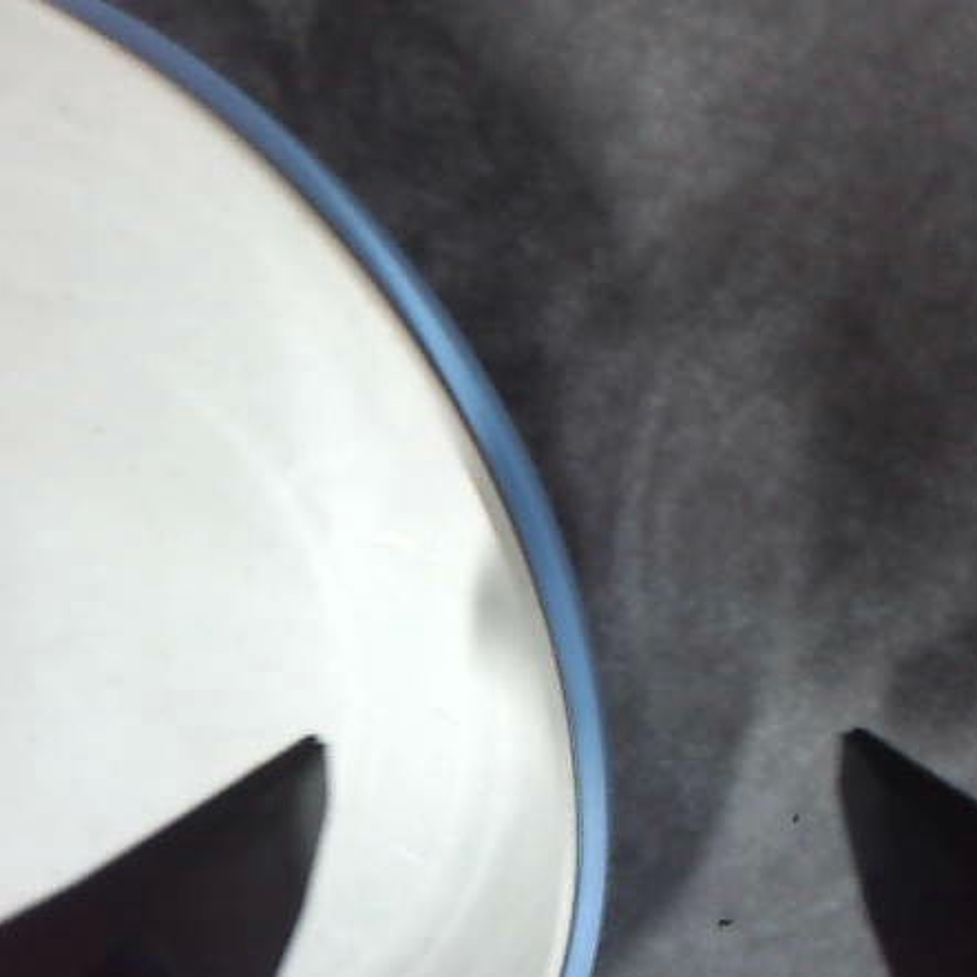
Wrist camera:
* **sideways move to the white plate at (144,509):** left: 67 mm
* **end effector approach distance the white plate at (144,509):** 38 mm
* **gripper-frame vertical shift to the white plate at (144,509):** up: 20 mm
